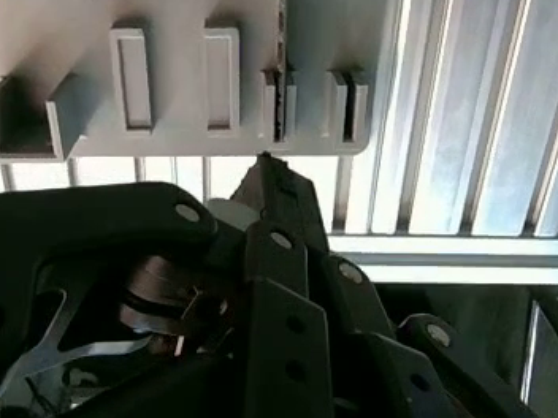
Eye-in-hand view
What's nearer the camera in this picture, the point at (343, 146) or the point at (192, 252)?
The point at (192, 252) sits closer.
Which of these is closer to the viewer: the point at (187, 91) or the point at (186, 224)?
The point at (186, 224) is nearer.
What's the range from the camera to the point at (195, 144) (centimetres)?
Depth: 35.4cm.
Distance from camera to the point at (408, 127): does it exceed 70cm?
no
